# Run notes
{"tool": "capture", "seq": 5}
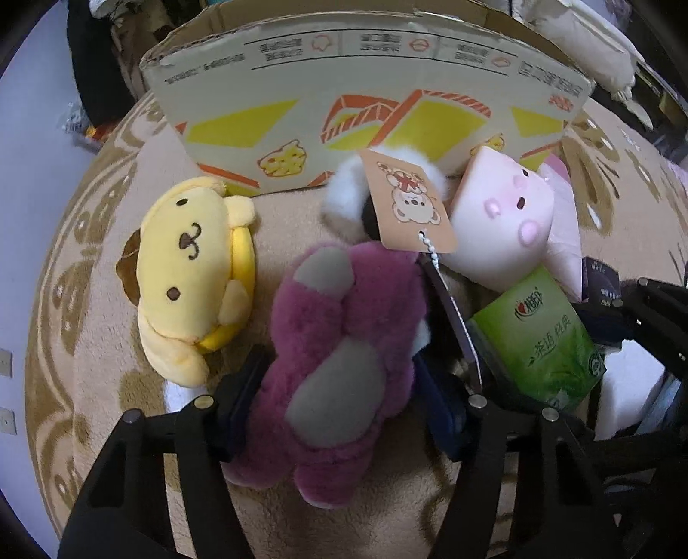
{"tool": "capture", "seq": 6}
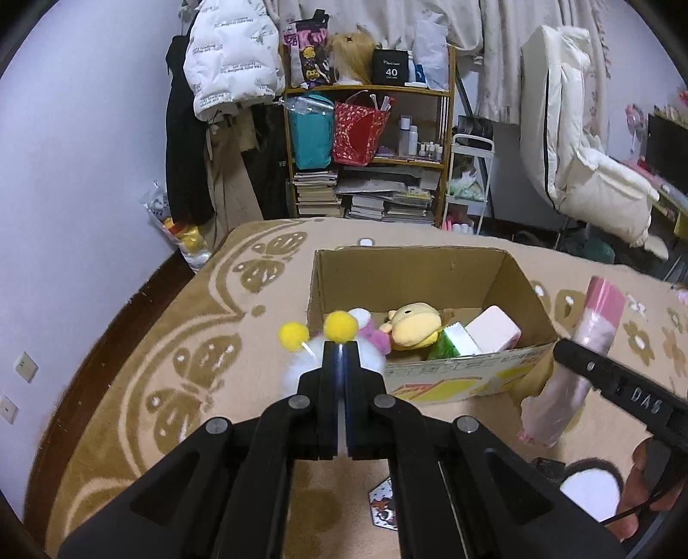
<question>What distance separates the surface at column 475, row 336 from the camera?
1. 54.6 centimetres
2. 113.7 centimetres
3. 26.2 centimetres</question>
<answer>3. 26.2 centimetres</answer>
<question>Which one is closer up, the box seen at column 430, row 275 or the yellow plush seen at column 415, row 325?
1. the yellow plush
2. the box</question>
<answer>1. the yellow plush</answer>
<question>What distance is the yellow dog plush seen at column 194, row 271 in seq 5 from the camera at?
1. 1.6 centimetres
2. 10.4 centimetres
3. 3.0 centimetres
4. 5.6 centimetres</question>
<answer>2. 10.4 centimetres</answer>
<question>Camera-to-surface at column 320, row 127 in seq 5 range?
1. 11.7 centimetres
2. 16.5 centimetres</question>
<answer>1. 11.7 centimetres</answer>
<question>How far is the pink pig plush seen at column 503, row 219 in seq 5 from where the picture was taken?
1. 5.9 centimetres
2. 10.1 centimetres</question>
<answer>2. 10.1 centimetres</answer>
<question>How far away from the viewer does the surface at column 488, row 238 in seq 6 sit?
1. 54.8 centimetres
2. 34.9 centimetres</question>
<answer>1. 54.8 centimetres</answer>
